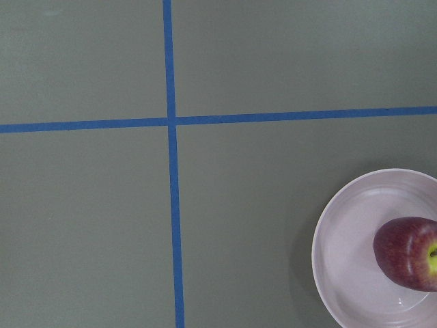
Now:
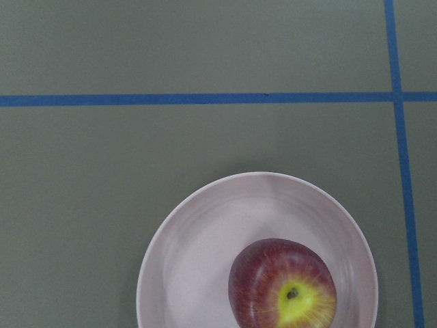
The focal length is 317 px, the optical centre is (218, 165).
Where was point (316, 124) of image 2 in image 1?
[425, 131]
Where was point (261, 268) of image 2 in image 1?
[414, 235]
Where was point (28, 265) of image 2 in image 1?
[222, 238]
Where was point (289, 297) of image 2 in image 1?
[431, 255]
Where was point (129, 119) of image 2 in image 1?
[287, 130]
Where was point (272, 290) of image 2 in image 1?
[423, 249]
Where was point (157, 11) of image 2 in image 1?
[303, 48]
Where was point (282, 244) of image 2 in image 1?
[422, 219]
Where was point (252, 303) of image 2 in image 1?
[411, 258]
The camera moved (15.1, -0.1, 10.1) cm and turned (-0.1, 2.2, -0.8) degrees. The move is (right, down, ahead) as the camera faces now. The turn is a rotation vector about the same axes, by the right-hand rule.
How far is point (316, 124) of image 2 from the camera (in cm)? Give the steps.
Match in image 1: (425, 131)
Lens distortion: small
Corrected for the turn = (425, 131) rotated by (0.1, -2.2, 0.8) degrees = (409, 134)
Parallax in x = 409 - 316 = 93 px
Pixels from centre = 409 - 218 = 191 px
Depth = (focal length * move right - pixels from centre * move ahead) / parallax = (317 * 15.1 - 191 * 10.1) / 93 = (4786.7 - 1929.1) / 93 = 2857.6 / 93 = 30.7 cm
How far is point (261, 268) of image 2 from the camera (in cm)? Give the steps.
Match in image 1: (414, 235)
Lens distortion: small
Corrected for the turn = (414, 235) rotated by (0.1, -2.2, 0.8) degrees = (397, 235)
Parallax in x = 397 - 261 = 136 px
Pixels from centre = 397 - 218 = 179 px
Depth = (focal length * move right - pixels from centre * move ahead) / parallax = (317 * 15.1 - 179 * 10.1) / 136 = (4786.7 - 1807.9) / 136 = 2978.8 / 136 = 21.9 cm
